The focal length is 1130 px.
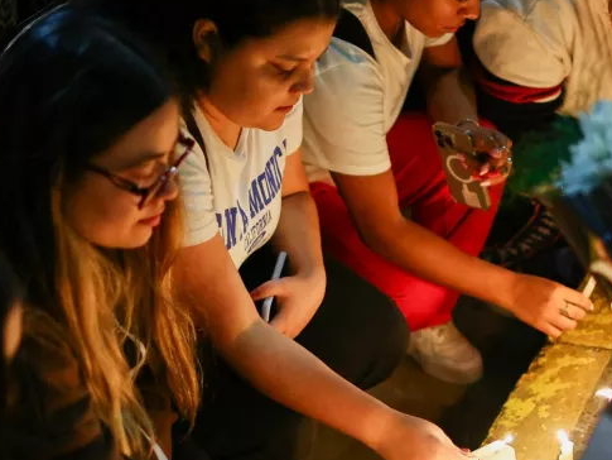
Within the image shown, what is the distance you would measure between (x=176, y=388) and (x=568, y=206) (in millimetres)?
986

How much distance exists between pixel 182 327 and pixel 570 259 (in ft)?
5.16

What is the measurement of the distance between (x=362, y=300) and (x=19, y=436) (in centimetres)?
138

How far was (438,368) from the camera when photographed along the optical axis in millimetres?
3295

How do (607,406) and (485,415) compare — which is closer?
(607,406)

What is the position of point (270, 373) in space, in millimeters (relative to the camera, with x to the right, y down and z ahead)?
(-75, 305, 2400)

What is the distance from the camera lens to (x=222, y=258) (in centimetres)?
237

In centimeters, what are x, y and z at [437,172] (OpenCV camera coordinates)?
(37, -16, 319)

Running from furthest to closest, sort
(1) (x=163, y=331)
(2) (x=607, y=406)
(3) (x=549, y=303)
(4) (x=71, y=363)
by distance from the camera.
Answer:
(3) (x=549, y=303)
(1) (x=163, y=331)
(4) (x=71, y=363)
(2) (x=607, y=406)

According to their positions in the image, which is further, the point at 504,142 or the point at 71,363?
the point at 504,142

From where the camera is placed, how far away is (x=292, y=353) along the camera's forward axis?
2389 mm

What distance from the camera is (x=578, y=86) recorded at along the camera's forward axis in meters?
3.10

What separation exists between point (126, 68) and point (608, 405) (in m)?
0.89

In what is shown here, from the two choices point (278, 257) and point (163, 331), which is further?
point (278, 257)

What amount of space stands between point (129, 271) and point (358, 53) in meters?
0.96

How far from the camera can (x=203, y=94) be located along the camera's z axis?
2.34 meters

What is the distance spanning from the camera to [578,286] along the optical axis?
3.34m

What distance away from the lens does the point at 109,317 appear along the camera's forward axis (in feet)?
6.56

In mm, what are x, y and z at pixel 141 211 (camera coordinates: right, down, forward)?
(-266, -29, 1846)

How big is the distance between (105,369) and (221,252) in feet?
1.73

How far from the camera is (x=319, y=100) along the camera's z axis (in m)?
2.77

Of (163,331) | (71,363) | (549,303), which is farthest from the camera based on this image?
(549,303)

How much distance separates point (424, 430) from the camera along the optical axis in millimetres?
2179
